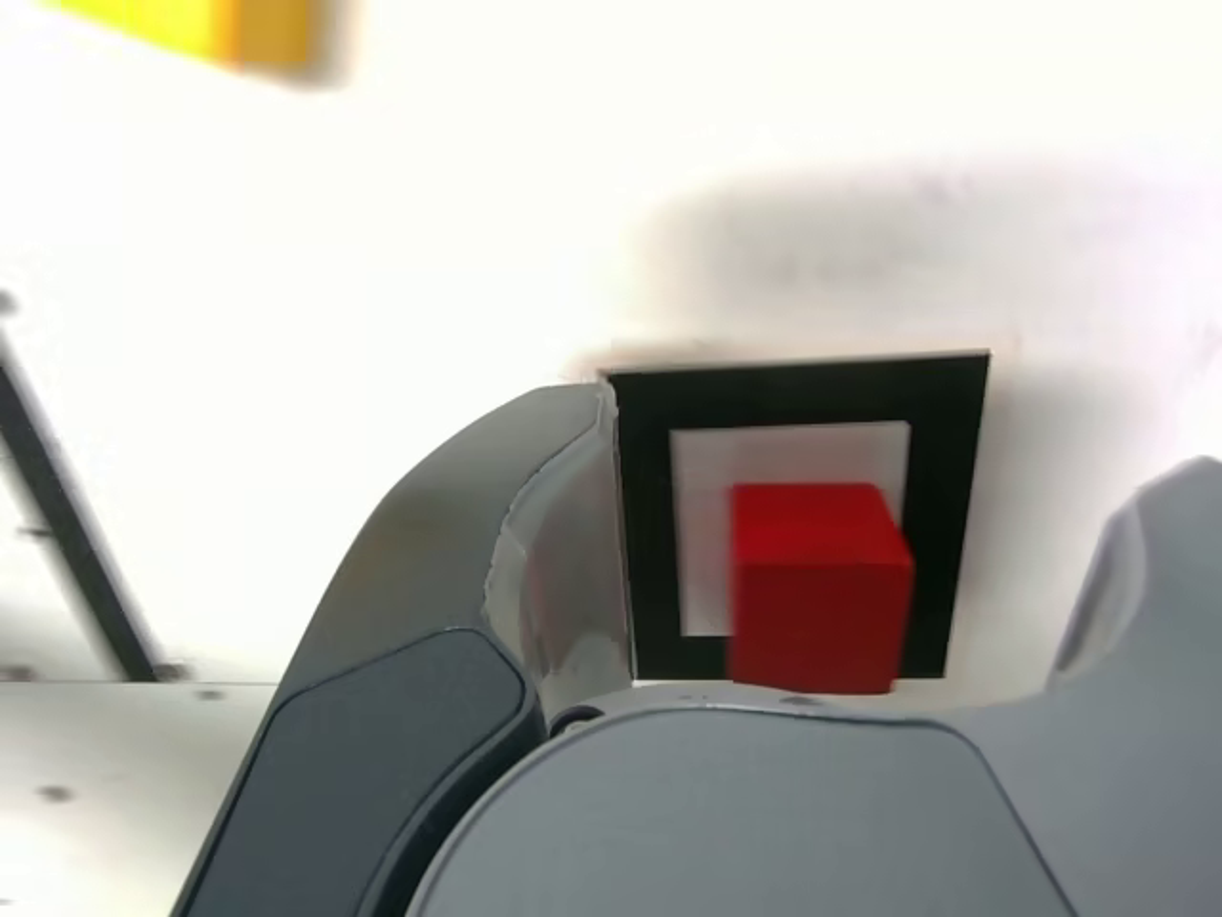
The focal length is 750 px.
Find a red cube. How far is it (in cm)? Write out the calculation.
Location: (821, 581)
Edge pixels: (730, 587), (911, 587)
Span in the image = 911 - 730 = 181 px
Real span ≈ 4.2 cm
Distance = focal length · real span / span in the image = 750 · 4.2 / 181 = 17.4 cm
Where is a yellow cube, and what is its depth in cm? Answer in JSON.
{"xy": [245, 33], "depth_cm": 13.9}
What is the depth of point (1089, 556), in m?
0.21
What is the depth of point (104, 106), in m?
0.18
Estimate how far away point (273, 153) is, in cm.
18.1
